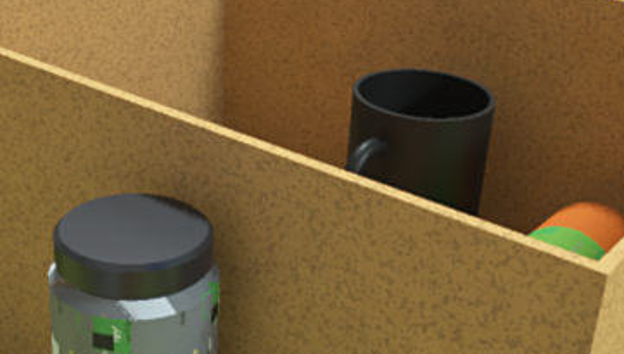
How far apart, point to point, are the surface at (x=355, y=334) and the surface at (x=26, y=75)?
(A) 37.8 centimetres
(B) 18.3 centimetres
-> B
How far does the camera sit from the surface at (x=394, y=52)?
(A) 18.2 centimetres
(B) 70.0 centimetres
(C) 28.5 centimetres
(D) 44.7 centimetres
-> B
How far away does the surface at (x=355, y=334) sit from the point where this was shot?
(A) 39.4 centimetres
(B) 166.9 centimetres
(C) 81.1 centimetres
-> A
Looking at this photo, would you say the surface at (x=44, y=341) is nearer to the camera than the surface at (x=353, y=185)?
(A) Yes
(B) No
-> B
Which of the surface at (x=182, y=14) and the surface at (x=125, y=178) is the camera farther from?
(A) the surface at (x=182, y=14)
(B) the surface at (x=125, y=178)
-> A
